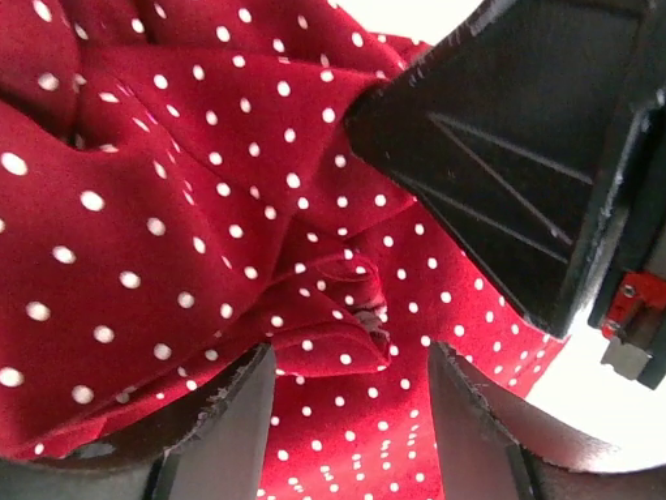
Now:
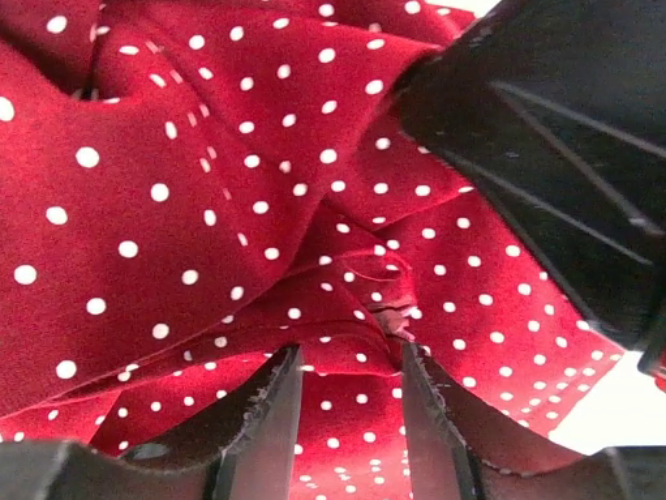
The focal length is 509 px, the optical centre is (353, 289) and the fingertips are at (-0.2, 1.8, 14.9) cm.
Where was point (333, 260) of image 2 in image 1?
[307, 267]
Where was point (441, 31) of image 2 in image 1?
[383, 60]
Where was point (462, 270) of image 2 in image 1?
[422, 272]
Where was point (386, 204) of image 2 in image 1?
[349, 215]
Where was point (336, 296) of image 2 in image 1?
[314, 300]
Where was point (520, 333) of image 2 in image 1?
[479, 325]
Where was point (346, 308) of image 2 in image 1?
[324, 311]
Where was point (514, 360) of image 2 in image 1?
[475, 350]
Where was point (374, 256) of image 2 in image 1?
[344, 260]
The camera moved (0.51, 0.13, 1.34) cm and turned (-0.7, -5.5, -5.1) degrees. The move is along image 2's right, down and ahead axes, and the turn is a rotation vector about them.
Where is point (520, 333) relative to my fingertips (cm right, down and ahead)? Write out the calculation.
Match in image 1: (479, 325)
Lens distortion: small
Without the rotation = (479, 325) rotated by (0.7, 5.5, 5.1) degrees = (528, 333)
Parallax in x = 528 − 520 = 8 px, too small to triangulate
Depth ≈ 15.6 cm
Right of the camera = (x − centre x) × depth ÷ focal length = (520 − 353) × 15.6 ÷ 509 = 5.1 cm
Down from the camera = (y − centre y) × depth ÷ focal length = (333 − 289) × 15.6 ÷ 509 = 1.3 cm
Offset = (right, down, depth) − fingertips = (5.1, 1.3, 15.6) − (-0.2, 1.8, 14.9) = (5.3, -0.5, 0.7) cm
Between the fingers? no
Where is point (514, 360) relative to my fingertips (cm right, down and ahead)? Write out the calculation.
Match in image 1: (475, 350)
Lens distortion: small
Without the rotation = (475, 350) rotated by (0.7, 5.5, 5.1) degrees = (522, 358)
Parallax in x = 522 − 514 = 8 px, too small to triangulate
Depth ≈ 15.8 cm
Right of the camera = (x − centre x) × depth ÷ focal length = (514 − 353) × 15.8 ÷ 509 = 5.0 cm
Down from the camera = (y − centre y) × depth ÷ focal length = (360 − 289) × 15.8 ÷ 509 = 2.2 cm
Offset = (right, down, depth) − fingertips = (5.0, 2.2, 15.8) − (-0.2, 1.8, 14.9) = (5.2, 0.4, 0.9) cm
Between the fingers? no
